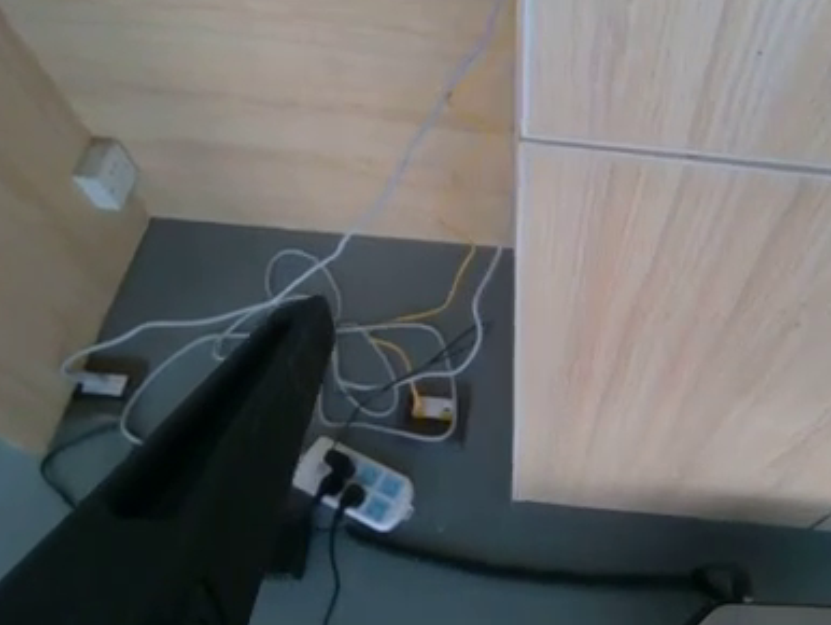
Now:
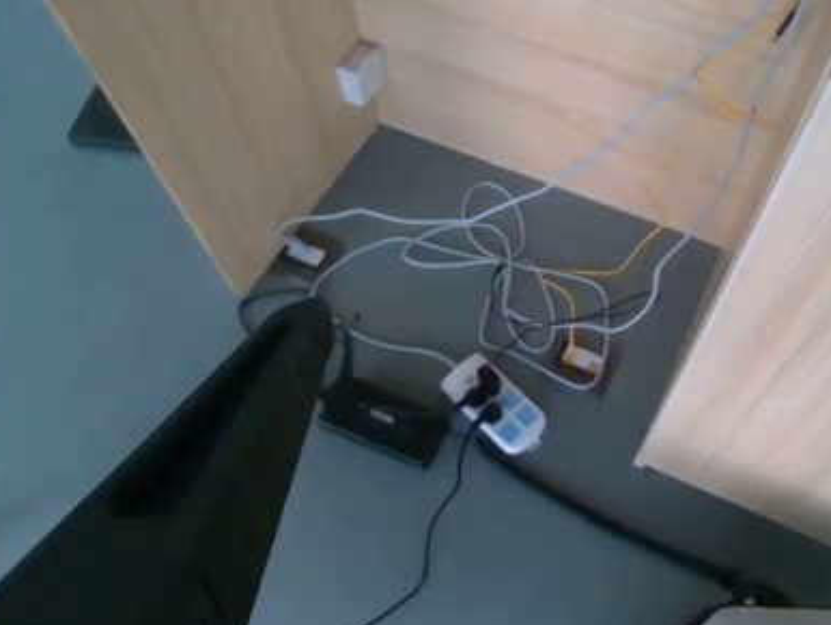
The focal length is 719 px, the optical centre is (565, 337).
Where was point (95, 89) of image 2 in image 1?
out of view
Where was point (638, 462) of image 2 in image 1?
[515, 498]
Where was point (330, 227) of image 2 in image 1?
[122, 349]
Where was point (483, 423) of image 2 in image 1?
[347, 508]
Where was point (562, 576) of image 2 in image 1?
out of view
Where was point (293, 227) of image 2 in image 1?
[80, 361]
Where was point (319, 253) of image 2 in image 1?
[120, 379]
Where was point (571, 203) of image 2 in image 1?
[378, 248]
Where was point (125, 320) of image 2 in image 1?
out of view
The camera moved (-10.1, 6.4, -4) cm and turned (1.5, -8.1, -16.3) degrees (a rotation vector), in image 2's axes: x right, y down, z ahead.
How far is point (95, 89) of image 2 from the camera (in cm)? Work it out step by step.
Match in image 1: out of view, so can't triangulate
Depth ≈ 130.4 cm
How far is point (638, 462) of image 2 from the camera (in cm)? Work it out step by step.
Match in image 1: (515, 498)
Lens distortion: small
With the camera's turn undone = (515, 498) rotated by (-1.5, 8.1, 16.3) degrees = (569, 511)
Parallax in x = 569 − 638 = -69 px
Pixels from centre = 569 − 565 = 4 px
Depth = (focal length × move right − pixels from centre × move ahead) / parallax = (719 × (-10.1) − 4 × (-4)) / (-69) = (-7261.9 − (-16)) / (-69) = -7245.9 / (-69) = 105.0 cm
